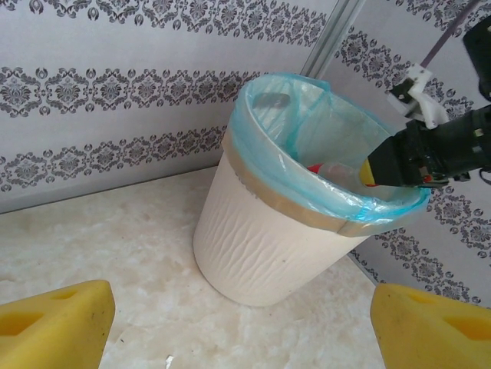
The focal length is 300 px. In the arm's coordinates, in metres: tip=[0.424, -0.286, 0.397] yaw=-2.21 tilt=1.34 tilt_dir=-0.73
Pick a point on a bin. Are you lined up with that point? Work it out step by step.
Bin: pixel (261, 231)
Where the gripper would land, going straight down: below the picture
Offset right in the picture: about 0.094 m
Offset up in the picture: about 0.201 m
Picture right, in the arm's axes = (cos(yaw), sin(yaw)) = (cos(-2.21), sin(-2.21)) = (-0.597, -0.803)
Picture up, in the arm's axes = (-sin(yaw), cos(yaw)) = (0.803, -0.597)
Move = offset right * picture right + offset up * picture up = 0.094 * (-0.597, -0.803) + 0.201 * (0.803, -0.597) = (0.105, -0.195) m
Goal = tip + move = (0.424, -0.286) + (0.105, -0.195) = (0.529, -0.481) m
Length of the move = sqrt(0.105^2 + (-0.195)^2) = 0.221 m
Lined up (within 0.02 m)? 0.221 >= 0.02, so no
